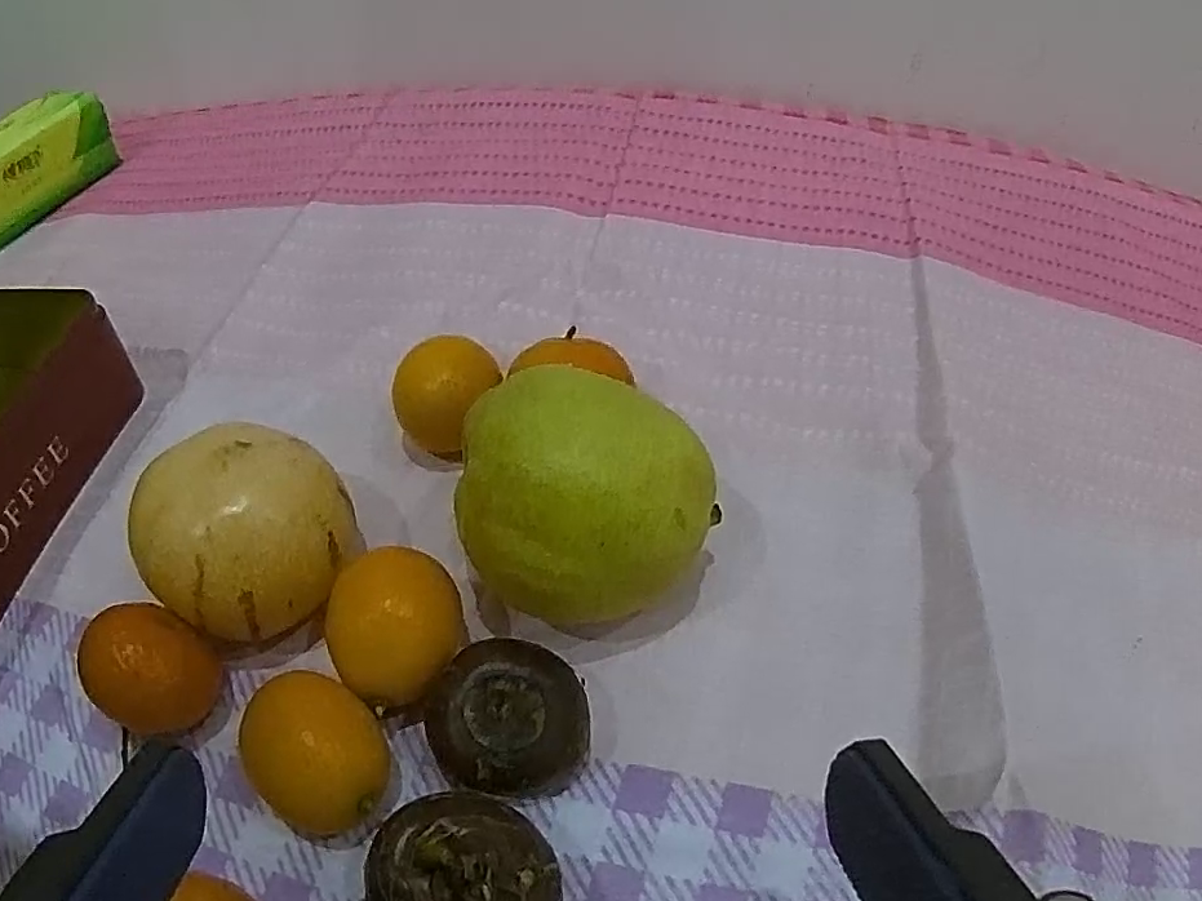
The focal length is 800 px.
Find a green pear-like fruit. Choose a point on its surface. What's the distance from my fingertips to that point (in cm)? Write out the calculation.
Where the fingertips would meet: pixel (523, 742), depth ≈ 12.9 cm
Green pear-like fruit: pixel (586, 496), depth ≈ 17.3 cm
Ahead = object depth - fingertip depth = 17.3 - 12.9 = 4.4 cm
Right of the fingertips ≈ 1.4 cm
Down from the fingertips ≈ -4.2 cm
Total distance = sqrt(ahead^2 + right^2 + down^2) = sqrt(4.4^2 + 1.4^2 + (-4.2)^2) = 6.2 cm
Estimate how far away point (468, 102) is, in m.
0.42
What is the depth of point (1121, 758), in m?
0.17
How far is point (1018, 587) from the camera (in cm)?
20.1
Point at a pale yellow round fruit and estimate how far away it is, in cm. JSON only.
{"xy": [244, 528], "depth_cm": 19.0}
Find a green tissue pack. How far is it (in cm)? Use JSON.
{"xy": [18, 173], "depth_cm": 39.5}
